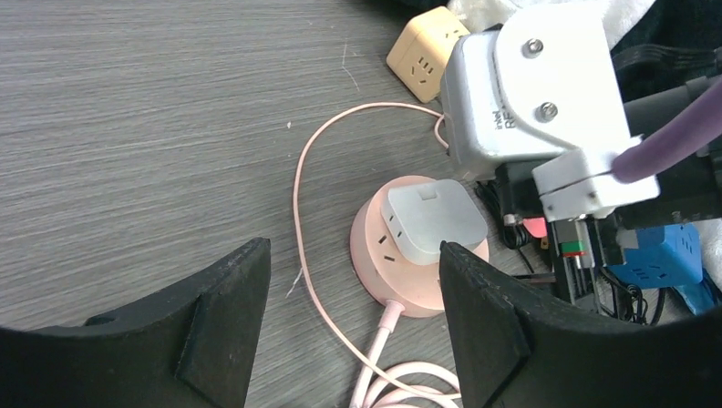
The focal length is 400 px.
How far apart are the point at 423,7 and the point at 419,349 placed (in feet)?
0.982

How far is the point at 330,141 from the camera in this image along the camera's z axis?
31.7 cm

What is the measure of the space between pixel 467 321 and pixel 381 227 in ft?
0.517

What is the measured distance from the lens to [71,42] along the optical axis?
0.270 metres

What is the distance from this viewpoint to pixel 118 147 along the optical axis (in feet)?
0.828

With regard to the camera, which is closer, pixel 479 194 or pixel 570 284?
pixel 570 284

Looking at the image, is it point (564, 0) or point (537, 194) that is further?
point (564, 0)

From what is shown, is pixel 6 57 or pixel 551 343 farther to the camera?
pixel 6 57

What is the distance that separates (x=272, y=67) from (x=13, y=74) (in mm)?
170

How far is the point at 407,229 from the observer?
249mm

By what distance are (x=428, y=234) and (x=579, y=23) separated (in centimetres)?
16.1

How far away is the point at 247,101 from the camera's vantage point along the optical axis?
30.4 centimetres

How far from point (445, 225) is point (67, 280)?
223 mm

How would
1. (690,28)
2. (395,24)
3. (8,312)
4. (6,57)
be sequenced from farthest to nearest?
(395,24), (690,28), (6,57), (8,312)

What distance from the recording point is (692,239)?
343mm

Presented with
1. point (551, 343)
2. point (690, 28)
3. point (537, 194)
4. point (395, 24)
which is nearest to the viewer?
point (551, 343)

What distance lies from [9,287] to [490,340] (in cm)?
24.0

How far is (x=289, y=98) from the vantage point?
320mm

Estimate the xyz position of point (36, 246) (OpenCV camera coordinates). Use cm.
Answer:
(-17.8, 2.3, 21.4)

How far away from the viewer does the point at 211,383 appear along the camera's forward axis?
9.0 cm

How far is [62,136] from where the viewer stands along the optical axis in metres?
0.242

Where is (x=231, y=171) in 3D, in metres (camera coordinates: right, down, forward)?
(-0.091, -0.023, 0.275)

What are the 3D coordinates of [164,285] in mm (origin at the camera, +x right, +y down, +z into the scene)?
(-115, 48, 229)
